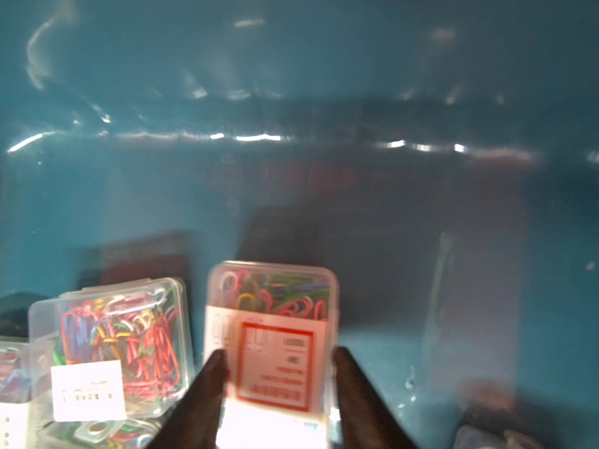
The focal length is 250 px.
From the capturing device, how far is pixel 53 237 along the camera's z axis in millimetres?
129

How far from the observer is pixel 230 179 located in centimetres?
12.4

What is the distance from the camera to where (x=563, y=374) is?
0.118 metres

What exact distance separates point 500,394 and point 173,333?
149mm

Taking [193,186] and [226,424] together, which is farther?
[193,186]

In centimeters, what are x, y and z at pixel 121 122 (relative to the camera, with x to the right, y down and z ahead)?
(-9.0, -4.8, 11.9)

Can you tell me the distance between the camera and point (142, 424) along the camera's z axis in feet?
0.345

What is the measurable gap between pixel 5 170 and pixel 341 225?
0.599ft

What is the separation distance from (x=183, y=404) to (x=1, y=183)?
0.158 meters

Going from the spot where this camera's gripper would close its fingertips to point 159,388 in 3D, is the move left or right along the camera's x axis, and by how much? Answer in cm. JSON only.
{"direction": "left", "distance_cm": 5.4}

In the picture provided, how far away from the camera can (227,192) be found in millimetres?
125

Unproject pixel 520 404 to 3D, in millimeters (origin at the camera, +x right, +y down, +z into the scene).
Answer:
(97, 74, 120)

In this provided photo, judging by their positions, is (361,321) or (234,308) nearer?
(234,308)

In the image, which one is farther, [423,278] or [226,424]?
[423,278]

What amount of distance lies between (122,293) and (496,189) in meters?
0.173

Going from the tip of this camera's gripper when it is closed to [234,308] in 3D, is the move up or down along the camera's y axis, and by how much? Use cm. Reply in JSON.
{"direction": "up", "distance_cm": 1.9}

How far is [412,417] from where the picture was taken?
123 mm

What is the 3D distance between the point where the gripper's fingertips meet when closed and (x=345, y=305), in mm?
41

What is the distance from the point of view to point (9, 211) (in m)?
0.127

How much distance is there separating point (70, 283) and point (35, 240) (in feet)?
0.098

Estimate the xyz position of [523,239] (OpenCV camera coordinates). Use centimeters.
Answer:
(9.8, 0.6, 11.8)

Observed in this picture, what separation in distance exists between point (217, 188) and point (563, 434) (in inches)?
7.30

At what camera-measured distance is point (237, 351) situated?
9.1 centimetres

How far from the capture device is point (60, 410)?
107 mm

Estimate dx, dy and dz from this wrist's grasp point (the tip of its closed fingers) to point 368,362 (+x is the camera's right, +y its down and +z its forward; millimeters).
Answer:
(39, 13, 28)
